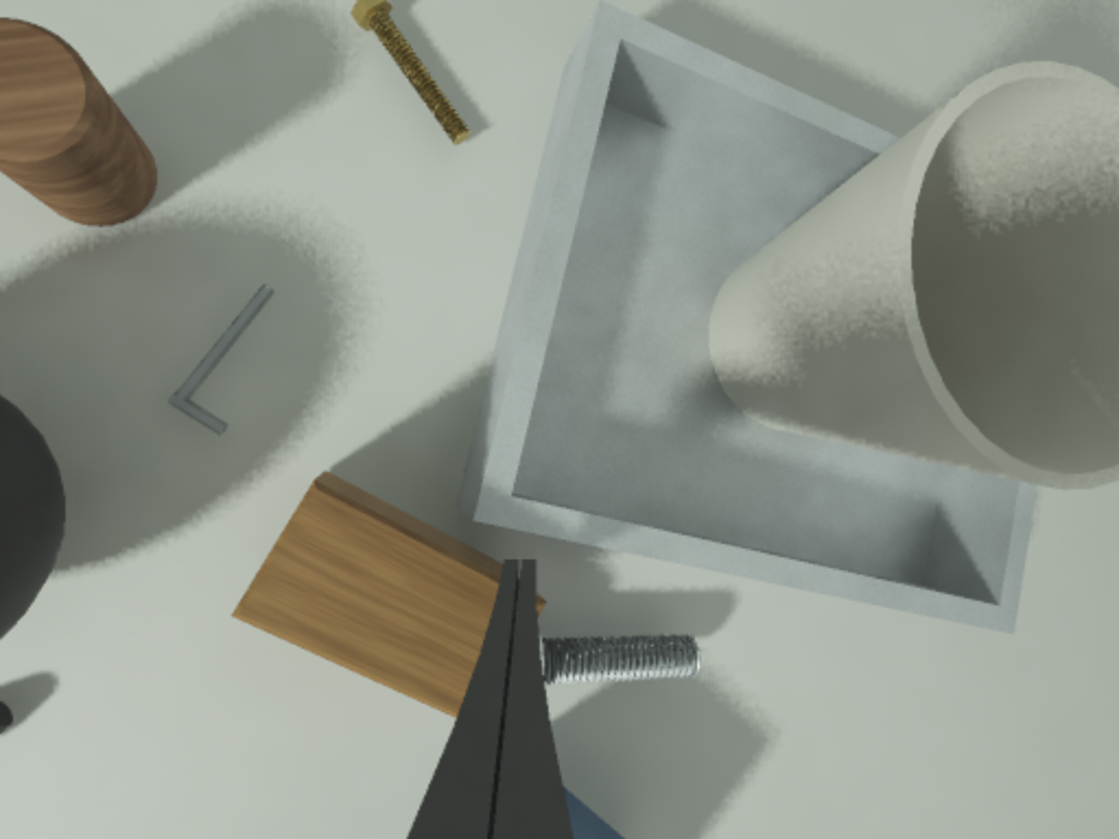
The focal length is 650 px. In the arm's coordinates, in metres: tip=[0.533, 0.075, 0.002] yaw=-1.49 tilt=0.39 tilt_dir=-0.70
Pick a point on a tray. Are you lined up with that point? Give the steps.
Tray: at (650, 368)
Spot straight below the gripper: (514, 585)
Offset right in the image: about 0.049 m
Offset up in the image: about 0.051 m
Image right, in the arm's axes = (cos(yaw), sin(yaw)) = (cos(-1.49), sin(-1.49)) = (0.081, -0.997)
Image up, in the arm's axes = (-sin(yaw), cos(yaw)) = (0.997, 0.081)
Move = offset right * image right + offset up * image up = 0.049 * (0.081, -0.997) + 0.051 * (0.997, 0.081) = (0.055, -0.045) m
New position = tip + move = (0.533, 0.075) + (0.055, -0.045) = (0.588, 0.030) m
Distance to move = sqrt(0.055^2 + (-0.045)^2) = 0.071 m
Lined up (within 0.02 m)? 0.071 >= 0.02, so no
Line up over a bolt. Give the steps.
Bolt: at (619, 658)
Spot straight below the gripper: (514, 585)
Offset right in the image: about 0.034 m
Offset up in the image: about -0.028 m
Image right, in the arm's axes = (cos(yaw), sin(yaw)) = (cos(-1.49), sin(-1.49)) = (0.081, -0.997)
Image up, in the arm's axes = (-sin(yaw), cos(yaw)) = (0.997, 0.081)
Move = offset right * image right + offset up * image up = 0.034 * (0.081, -0.997) + (-0.028) * (0.997, 0.081) = (-0.025, -0.036) m
New position = tip + move = (0.533, 0.075) + (-0.025, -0.036) = (0.508, 0.039) m
Distance to move = sqrt((-0.025)^2 + (-0.036)^2) = 0.044 m
Already lined up (within 0.02 m)? 0.044 >= 0.02, so no
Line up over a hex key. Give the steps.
Hex key: at (213, 361)
Spot straight below the gripper: (514, 585)
Offset right in the image: about -0.066 m
Offset up in the image: about 0.050 m
Image right, in the arm's axes = (cos(yaw), sin(yaw)) = (cos(-1.49), sin(-1.49)) = (0.081, -0.997)
Image up, in the arm's axes = (-sin(yaw), cos(yaw)) = (0.997, 0.081)
Move = offset right * image right + offset up * image up = -0.066 * (0.081, -0.997) + 0.050 * (0.997, 0.081) = (0.045, 0.070) m
New position = tip + move = (0.533, 0.075) + (0.045, 0.070) = (0.578, 0.145) m
Distance to move = sqrt(0.045^2 + 0.070^2) = 0.083 m
Already lined up (within 0.02 m)? 0.083 >= 0.02, so no
